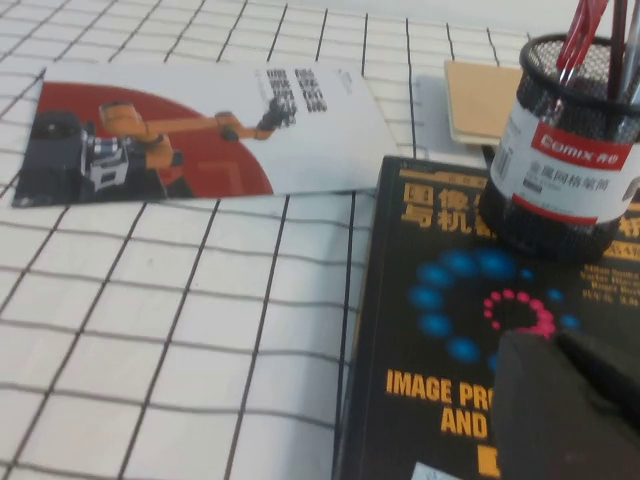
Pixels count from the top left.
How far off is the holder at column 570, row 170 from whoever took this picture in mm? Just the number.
324
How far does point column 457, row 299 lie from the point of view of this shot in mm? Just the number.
329
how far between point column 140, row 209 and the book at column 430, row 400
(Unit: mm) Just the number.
239
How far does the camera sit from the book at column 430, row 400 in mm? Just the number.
279
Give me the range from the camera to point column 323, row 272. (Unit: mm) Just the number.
382
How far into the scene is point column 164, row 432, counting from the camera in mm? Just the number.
288
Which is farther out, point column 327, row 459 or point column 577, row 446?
point column 327, row 459
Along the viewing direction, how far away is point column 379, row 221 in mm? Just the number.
379
